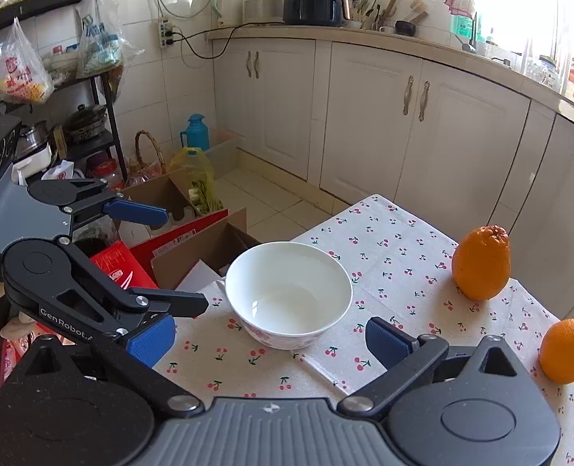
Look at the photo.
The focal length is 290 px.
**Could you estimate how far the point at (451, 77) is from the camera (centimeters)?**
72.6 cm

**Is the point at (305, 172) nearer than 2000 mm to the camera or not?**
yes

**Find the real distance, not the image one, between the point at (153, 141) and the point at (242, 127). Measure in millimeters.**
567 mm

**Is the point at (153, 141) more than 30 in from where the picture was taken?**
yes

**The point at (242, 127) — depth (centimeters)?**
162.0 cm

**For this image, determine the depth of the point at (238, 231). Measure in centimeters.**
75.0 cm

